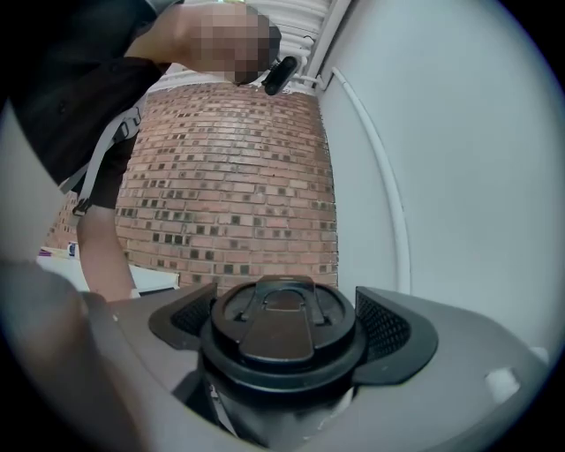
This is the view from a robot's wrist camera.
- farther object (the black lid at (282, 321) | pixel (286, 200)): pixel (286, 200)
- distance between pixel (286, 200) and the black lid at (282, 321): 683 mm
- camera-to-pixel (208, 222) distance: 609 mm
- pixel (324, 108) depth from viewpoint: 924 mm
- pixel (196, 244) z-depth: 574 mm
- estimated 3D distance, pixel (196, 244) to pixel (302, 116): 1166 mm
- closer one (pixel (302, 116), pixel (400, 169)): pixel (400, 169)
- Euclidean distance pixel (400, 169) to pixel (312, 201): 467 mm
